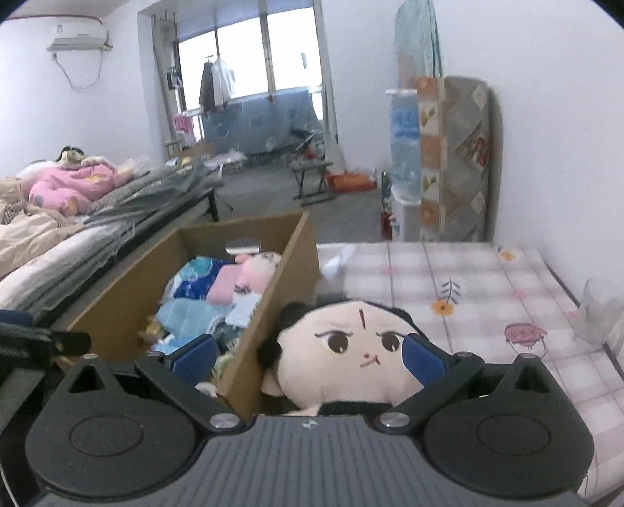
> farther from camera: the spot at pixel (78, 275) or the spot at pixel (244, 176)?
The spot at pixel (244, 176).
> How distant is the spot at pixel (244, 110) from the spot at pixel (503, 481)? Use inches.
166.7 inches.
> Give a pixel on a black-haired plush doll, and its distance along the optical axis in inches.
(351, 351), 8.7 inches
> I want to know how far the checked cloth at pixel (488, 296) is from the camera. Use inches.
15.8 inches.
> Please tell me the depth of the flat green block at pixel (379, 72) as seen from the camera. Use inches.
Not in view.
> Give a pixel on any box wall, and its distance along the optical axis in inches.
(273, 320), 11.5 inches
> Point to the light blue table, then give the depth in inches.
No light blue table in this image.
